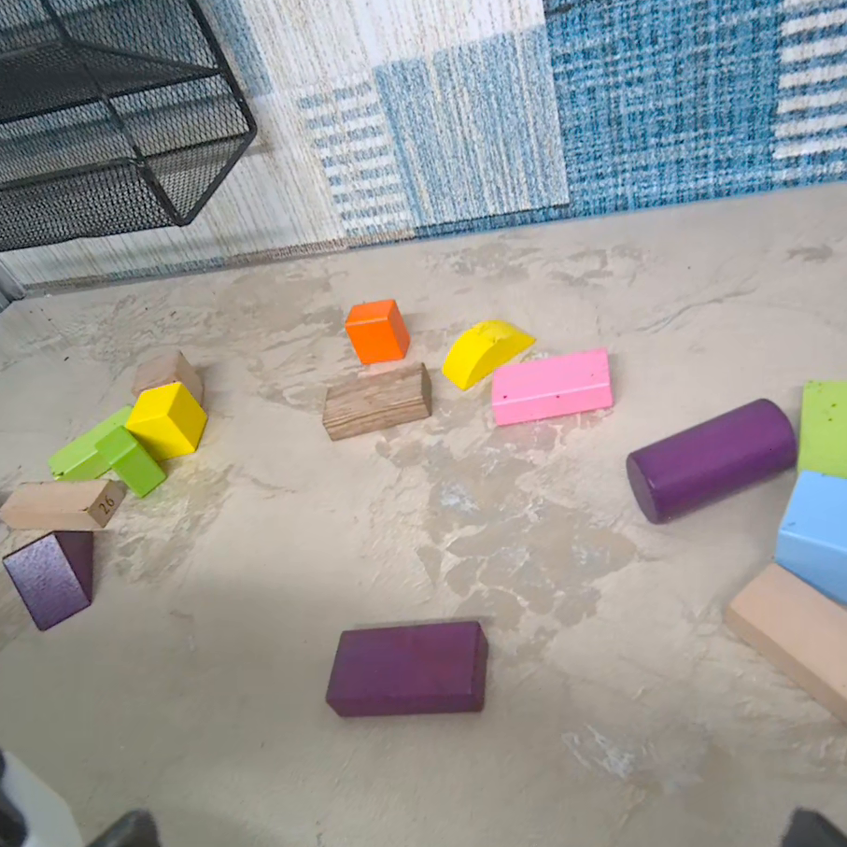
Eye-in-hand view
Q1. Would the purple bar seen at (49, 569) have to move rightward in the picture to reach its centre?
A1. yes

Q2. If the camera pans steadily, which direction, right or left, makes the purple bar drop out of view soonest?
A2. right

